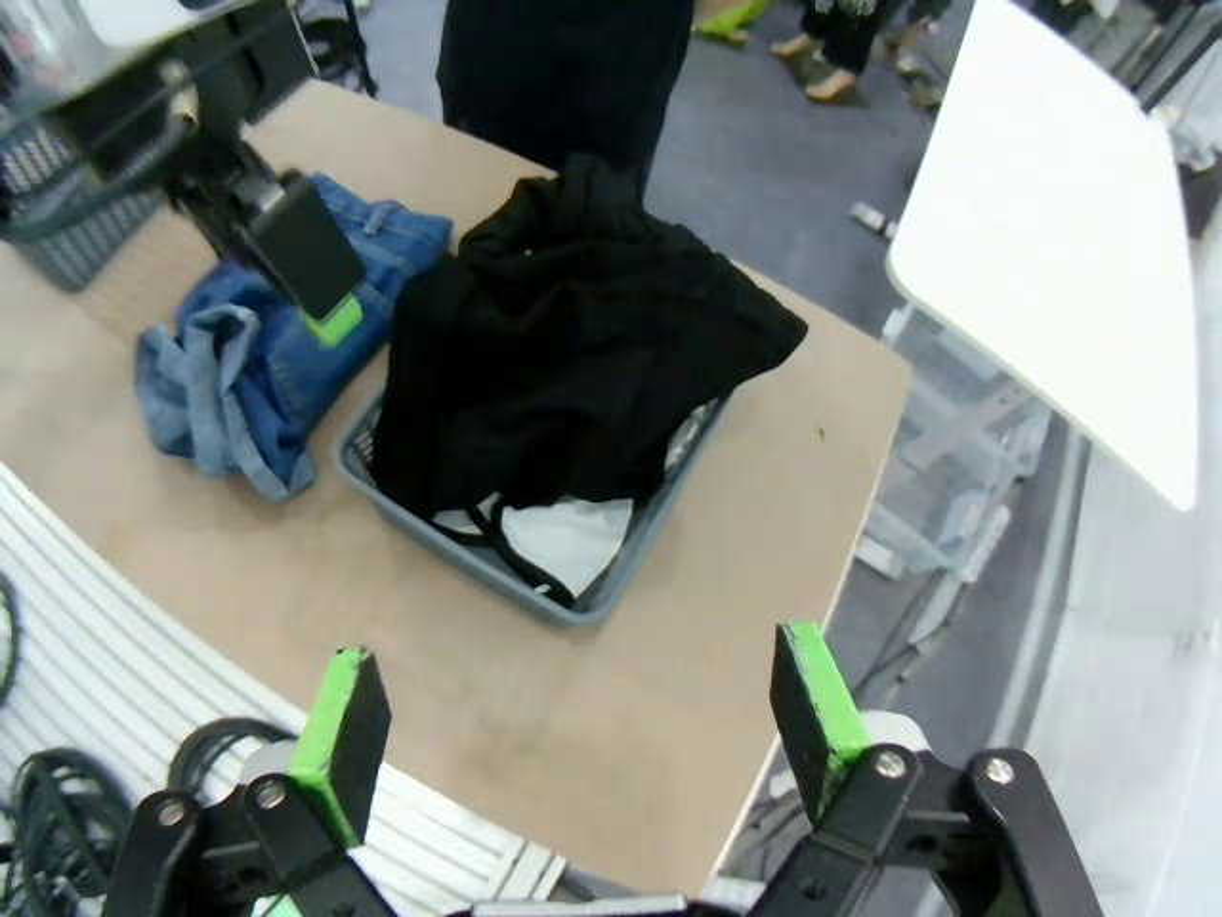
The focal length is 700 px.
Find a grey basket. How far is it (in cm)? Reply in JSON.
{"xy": [354, 449], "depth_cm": 46.8}
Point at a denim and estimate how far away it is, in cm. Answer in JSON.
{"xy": [235, 386], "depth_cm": 51.2}
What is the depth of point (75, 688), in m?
0.58
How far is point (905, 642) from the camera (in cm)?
154.4
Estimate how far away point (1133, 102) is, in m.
1.17
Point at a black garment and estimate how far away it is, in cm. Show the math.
Location: (554, 352)
Edges: (444, 259), (663, 475)
Size in pixels = sqrt((663 - 444)**2 + (475 - 259)**2) = 308 px
Real size ~ 22.8 cm
Depth = focal length * real size / size in pixels = 700 * 22.8 / 308 = 51.8 cm
